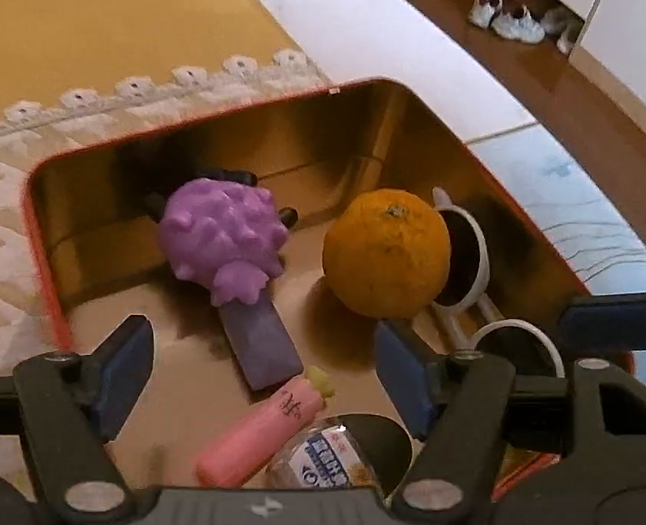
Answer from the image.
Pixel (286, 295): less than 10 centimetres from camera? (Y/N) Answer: N
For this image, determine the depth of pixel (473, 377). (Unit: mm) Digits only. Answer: 101
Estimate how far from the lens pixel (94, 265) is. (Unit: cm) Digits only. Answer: 23.9
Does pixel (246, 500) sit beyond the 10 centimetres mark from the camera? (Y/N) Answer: N
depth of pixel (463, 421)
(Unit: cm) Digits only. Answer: 8.4
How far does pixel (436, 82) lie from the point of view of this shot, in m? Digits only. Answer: 0.383
